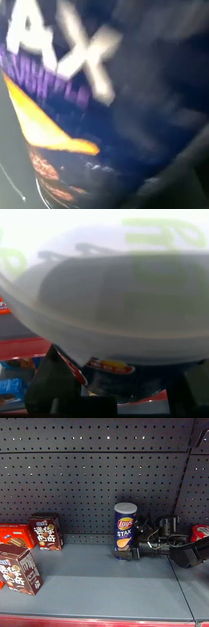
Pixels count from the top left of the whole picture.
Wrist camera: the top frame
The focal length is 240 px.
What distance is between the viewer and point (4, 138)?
189 mm

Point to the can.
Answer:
(70, 99)

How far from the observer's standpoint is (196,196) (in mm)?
180

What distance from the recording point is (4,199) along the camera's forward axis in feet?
0.53

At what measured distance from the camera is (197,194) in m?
0.18

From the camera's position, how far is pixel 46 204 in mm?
166

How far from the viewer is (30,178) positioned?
0.17m

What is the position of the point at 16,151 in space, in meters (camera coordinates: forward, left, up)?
(0.185, 0.070, -0.038)

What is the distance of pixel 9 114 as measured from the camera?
204 mm

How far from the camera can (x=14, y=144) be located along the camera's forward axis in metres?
0.19
